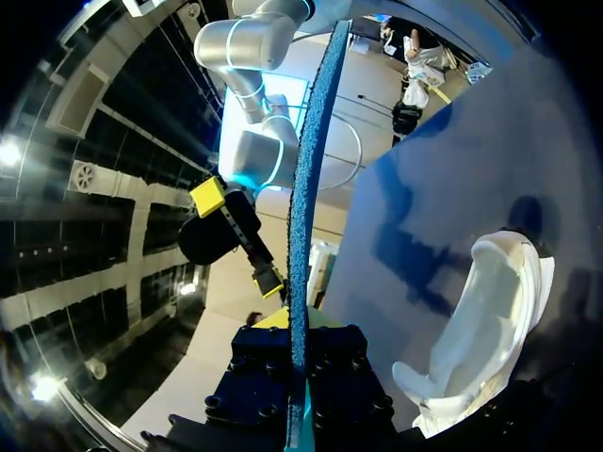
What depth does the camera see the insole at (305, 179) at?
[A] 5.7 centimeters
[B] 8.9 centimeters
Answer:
[A]
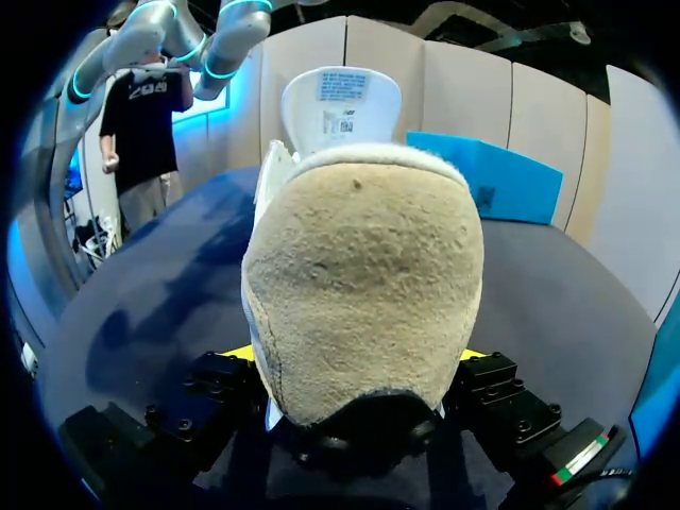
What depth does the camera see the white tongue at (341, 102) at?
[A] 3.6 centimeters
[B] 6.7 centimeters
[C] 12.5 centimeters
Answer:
[C]
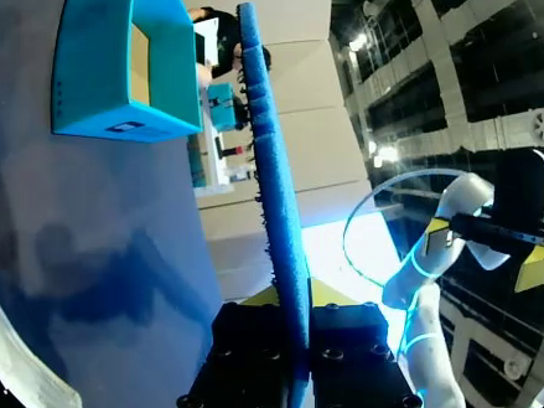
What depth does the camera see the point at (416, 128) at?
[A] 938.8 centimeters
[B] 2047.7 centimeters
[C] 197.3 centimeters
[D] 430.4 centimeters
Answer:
[D]
